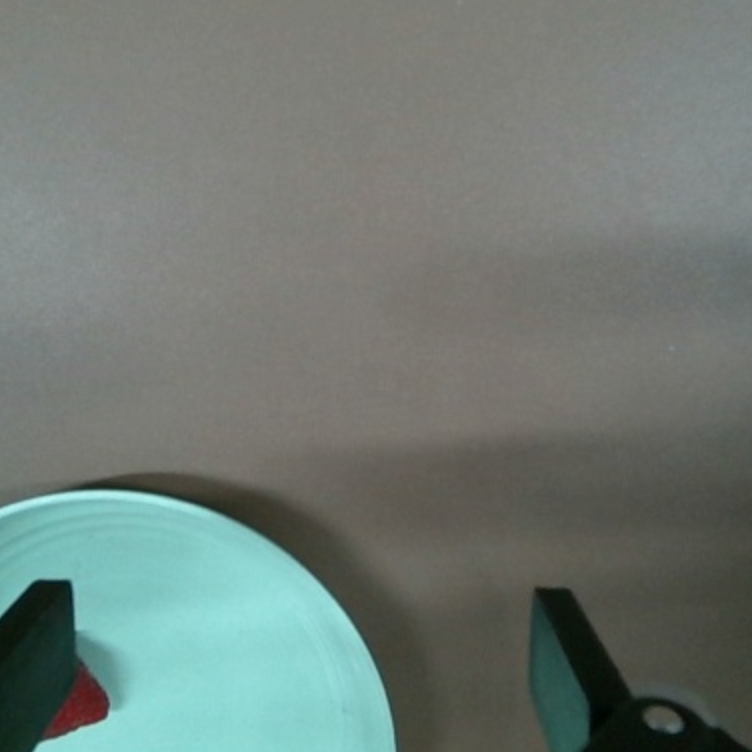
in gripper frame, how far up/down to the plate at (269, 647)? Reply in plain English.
The TCP, moving up or down in the gripper's frame to center on the plate at (269, 647), needs to go 6.2 centimeters down.
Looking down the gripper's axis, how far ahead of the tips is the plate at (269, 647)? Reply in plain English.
Projected onto the approach axis, the distance from the fingertips to the plate at (269, 647) comes to 11.5 centimeters.
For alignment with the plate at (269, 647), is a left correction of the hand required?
yes
